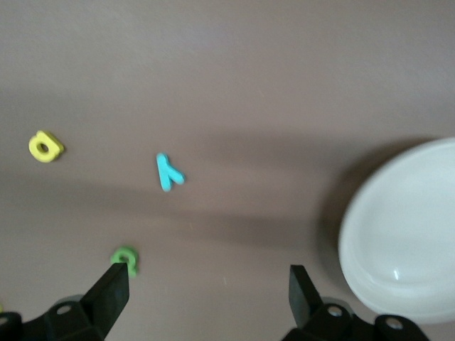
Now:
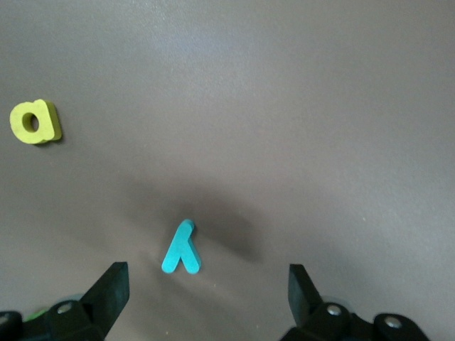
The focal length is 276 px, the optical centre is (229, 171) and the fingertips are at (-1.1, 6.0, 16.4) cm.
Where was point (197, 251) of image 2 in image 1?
[177, 168]
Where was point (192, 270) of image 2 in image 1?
[180, 181]
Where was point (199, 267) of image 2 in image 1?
[183, 178]
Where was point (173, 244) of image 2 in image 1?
[160, 170]
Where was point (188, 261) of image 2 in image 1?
[174, 177]
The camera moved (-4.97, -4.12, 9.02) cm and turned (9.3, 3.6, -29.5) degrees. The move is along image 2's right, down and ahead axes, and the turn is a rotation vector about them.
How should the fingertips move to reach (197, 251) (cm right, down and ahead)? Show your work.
Same point in image 1: (177, 168)
Lens distortion: small
Corrected for the turn = (177, 168) rotated by (-9.3, -3.6, 29.5) degrees = (156, 181)
Shift in y = 181 - 251 = -70 px
Pixels from centre = 181 - 171 = 10 px
Depth = (focal length * move down - pixels from centre * move ahead) / shift = (276 * (-4.12) - 10 * 9.02) / (-70) = (-1137.12 - 90.2) / (-70) = -1227.32 / (-70) = 17.5 cm
Right of the camera = (x - centre x) * depth / focal length = (197 - 229) * 17.5 / 276 = -2.0 cm
Down from the camera = (y - centre y) * depth / focal length = (251 - 171) * 17.5 / 276 = 5.1 cm
From the fingertips = (right, down, depth) - fingertips = (-2.0, 5.1, 17.5) - (-1.1, 6.0, 16.4) = (-0.9, -0.9, 1.1) cm
If I closed now, would that point be between the fingertips? maybe
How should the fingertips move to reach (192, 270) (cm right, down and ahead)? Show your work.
Same point in image 1: (180, 181)
Lens distortion: small
Corrected for the turn = (180, 181) rotated by (-9.3, -3.6, 29.5) degrees = (152, 194)
Shift in y = 194 - 270 = -76 px
Pixels from centre = 194 - 171 = 23 px
Depth = (focal length * move down - pixels from centre * move ahead) / shift = (276 * (-4.12) - 23 * 9.02) / (-76) = (-1137.12 - 207.46) / (-76) = -1344.58 / (-76) = 17.7 cm
Right of the camera = (x - centre x) * depth / focal length = (192 - 229) * 17.7 / 276 = -2.4 cm
Down from the camera = (y - centre y) * depth / focal length = (270 - 171) * 17.7 / 276 = 6.3 cm
From the fingertips = (right, down, depth) - fingertips = (-2.4, 6.3, 17.7) - (-1.1, 6.0, 16.4) = (-1.3, 0.3, 1.3) cm
If I closed now, would that point be between the fingertips? maybe
